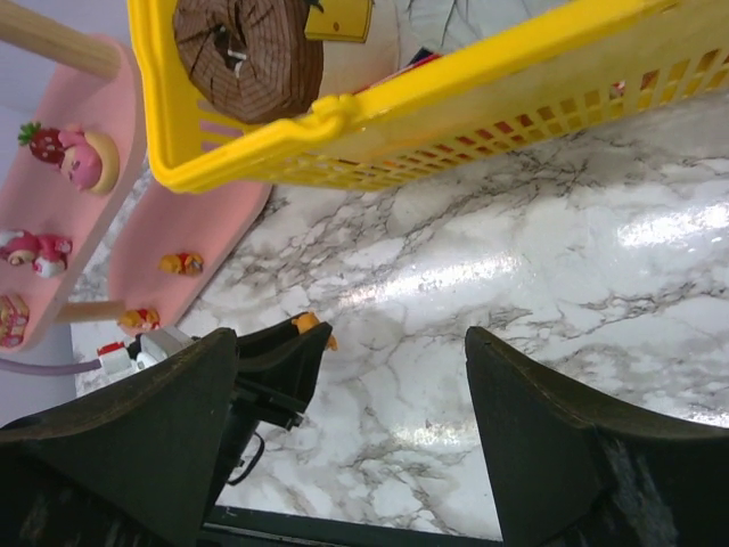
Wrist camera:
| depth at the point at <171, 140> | 29.8 cm |
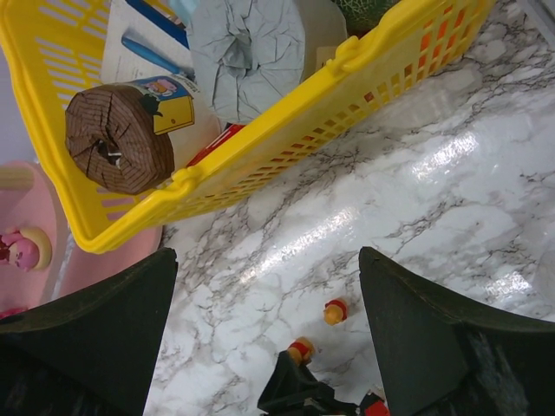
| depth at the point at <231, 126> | 35.0 cm |
